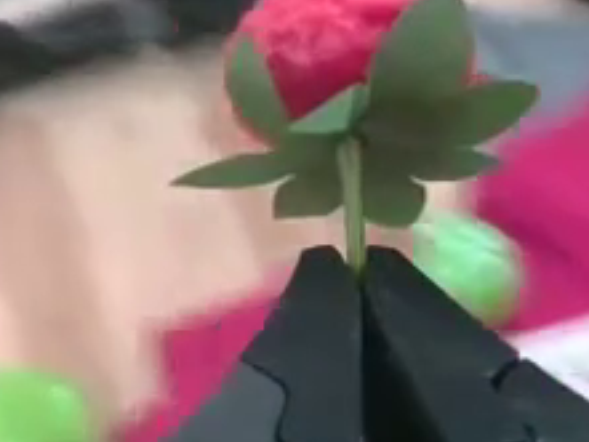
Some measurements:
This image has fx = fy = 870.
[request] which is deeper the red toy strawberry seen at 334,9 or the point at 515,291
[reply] The point at 515,291
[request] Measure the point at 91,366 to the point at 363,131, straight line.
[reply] 13.8 inches
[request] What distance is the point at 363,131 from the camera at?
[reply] 4.3 inches
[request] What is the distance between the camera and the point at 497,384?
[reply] 2.8 inches
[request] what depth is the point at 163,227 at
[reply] 19.6 inches
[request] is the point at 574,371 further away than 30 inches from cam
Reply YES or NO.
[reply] NO
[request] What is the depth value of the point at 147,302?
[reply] 18.0 inches
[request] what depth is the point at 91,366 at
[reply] 17.0 inches
